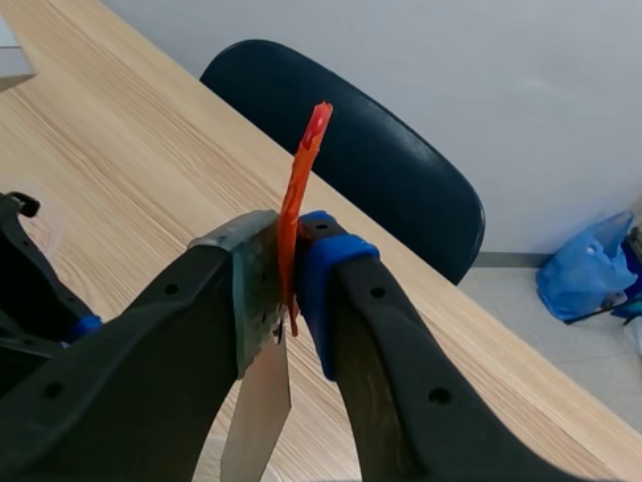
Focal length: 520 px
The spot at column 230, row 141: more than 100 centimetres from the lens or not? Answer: No
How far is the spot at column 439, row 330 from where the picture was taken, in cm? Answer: 54.1 centimetres
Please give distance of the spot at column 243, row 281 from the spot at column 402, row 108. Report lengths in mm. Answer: 1152 millimetres
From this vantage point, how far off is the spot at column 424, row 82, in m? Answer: 1.153 metres
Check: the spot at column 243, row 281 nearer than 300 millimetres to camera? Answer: Yes
